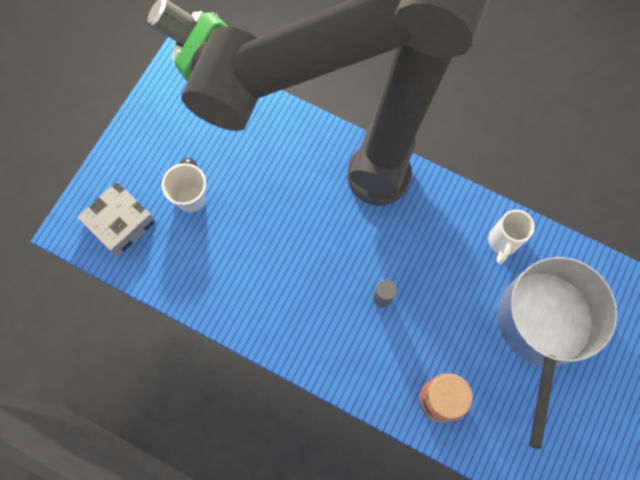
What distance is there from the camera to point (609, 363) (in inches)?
55.20

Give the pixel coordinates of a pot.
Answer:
(555, 321)

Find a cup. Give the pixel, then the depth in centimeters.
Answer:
(185, 187), 149.7 centimeters

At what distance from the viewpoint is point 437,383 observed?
128.4cm

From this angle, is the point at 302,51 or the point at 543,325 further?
the point at 543,325

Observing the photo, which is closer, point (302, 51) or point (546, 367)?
point (302, 51)

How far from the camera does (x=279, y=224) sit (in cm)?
147.9

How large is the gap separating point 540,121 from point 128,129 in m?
1.49

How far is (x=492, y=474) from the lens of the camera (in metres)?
1.34

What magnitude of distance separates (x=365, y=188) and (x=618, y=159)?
1.33 metres

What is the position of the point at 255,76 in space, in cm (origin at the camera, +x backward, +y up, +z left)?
(-98.1, 23.0, 9.1)

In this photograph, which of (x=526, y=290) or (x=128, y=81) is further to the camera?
(x=128, y=81)

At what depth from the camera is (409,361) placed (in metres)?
1.40

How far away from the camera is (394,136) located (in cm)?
121.7

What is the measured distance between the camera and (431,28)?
2.841 ft

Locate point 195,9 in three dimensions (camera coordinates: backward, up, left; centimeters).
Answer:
(-253.6, 84.0, 45.4)

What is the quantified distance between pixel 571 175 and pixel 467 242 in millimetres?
1069

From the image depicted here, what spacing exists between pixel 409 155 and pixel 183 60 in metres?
0.50

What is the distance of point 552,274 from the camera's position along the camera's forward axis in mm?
1445
